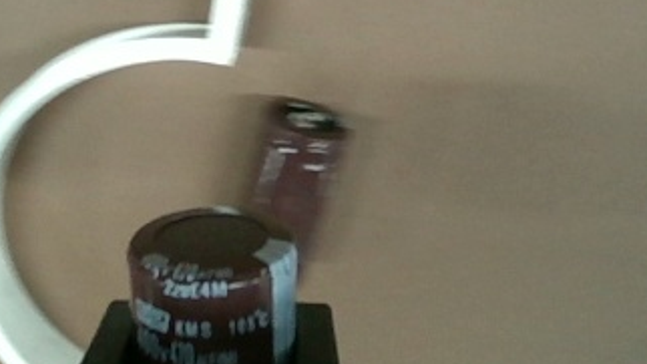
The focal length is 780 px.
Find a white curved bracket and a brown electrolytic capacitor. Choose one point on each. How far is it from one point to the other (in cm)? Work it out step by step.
White curved bracket: pixel (21, 332), depth ≈ 29.2 cm
Brown electrolytic capacitor: pixel (306, 135), depth ≈ 24.9 cm
Offset across the image ≈ 13.0 cm
Depth offset = 29.2 - 24.9 = 4.3 cm
Total distance = sqrt(offset across the image^2 + depth offset^2) = sqrt(13.0^2 + 4.3^2) = 13.7 cm
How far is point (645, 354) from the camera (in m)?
0.301
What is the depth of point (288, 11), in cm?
26.3
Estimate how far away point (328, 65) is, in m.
0.268
